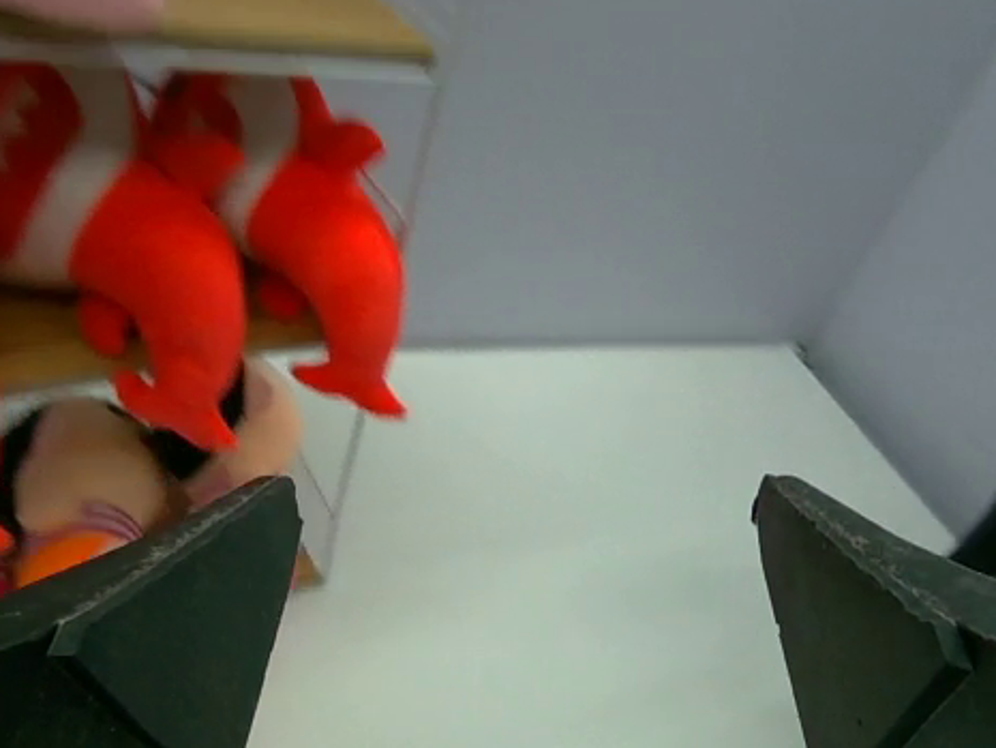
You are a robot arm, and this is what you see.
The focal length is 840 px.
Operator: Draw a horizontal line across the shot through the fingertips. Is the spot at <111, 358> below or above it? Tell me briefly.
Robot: The spot at <111, 358> appears above the fingertips in the shot.
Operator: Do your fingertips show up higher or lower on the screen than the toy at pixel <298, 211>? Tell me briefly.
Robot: In the picture, the fingertips appear lower than the toy at pixel <298, 211>.
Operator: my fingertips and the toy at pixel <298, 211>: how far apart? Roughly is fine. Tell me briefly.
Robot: That's about 31 cm.
